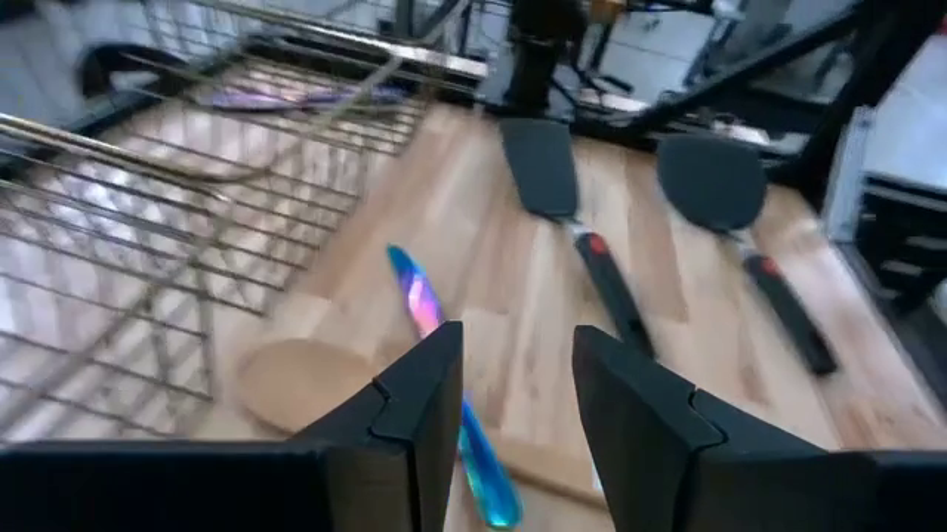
Looking down the gripper's axis, the fingertips are behind the slim black utensil handle at <761, 268> by 31.4 centimetres.
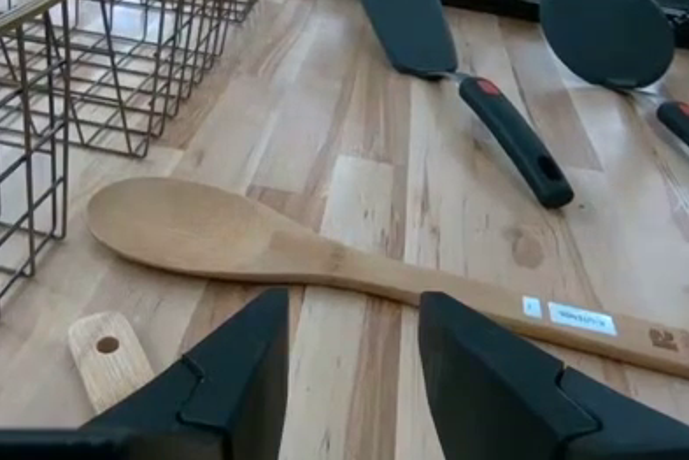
Looking down the gripper's axis, the fingertips are behind the slim black utensil handle at <677, 115> by 34.5 centimetres.
